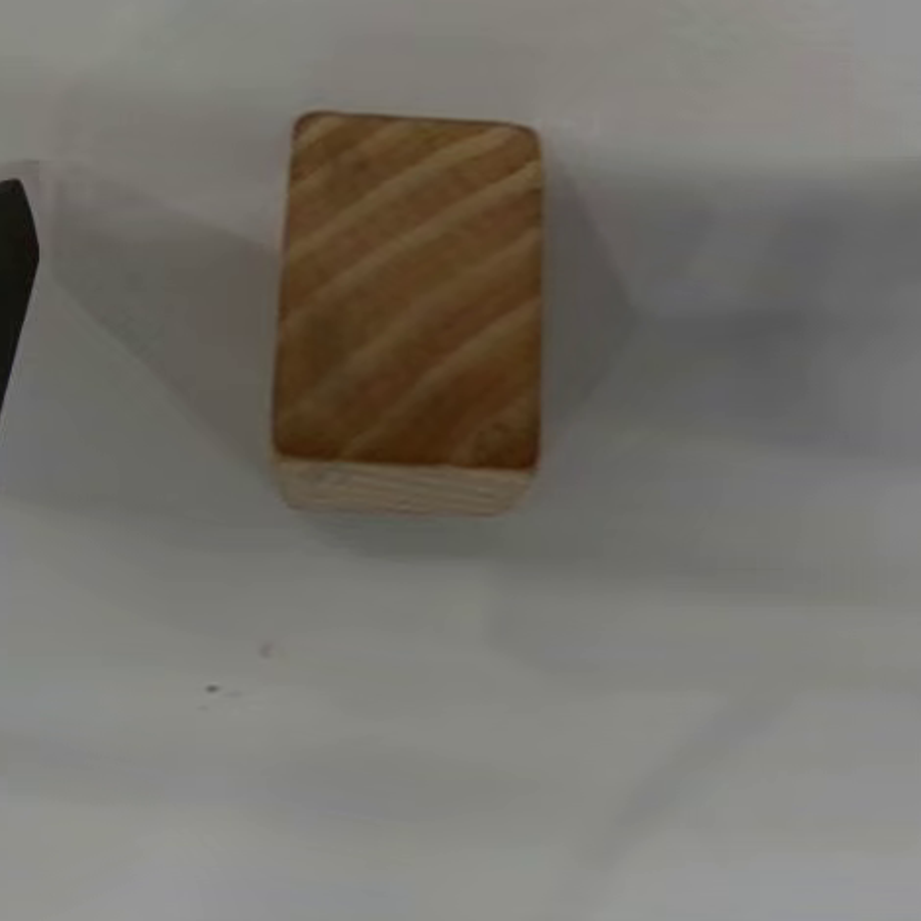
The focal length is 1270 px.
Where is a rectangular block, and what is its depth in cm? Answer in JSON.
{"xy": [410, 300], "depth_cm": 11.6}
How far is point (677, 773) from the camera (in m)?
0.169
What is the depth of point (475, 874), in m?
0.177
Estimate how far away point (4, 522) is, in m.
0.149
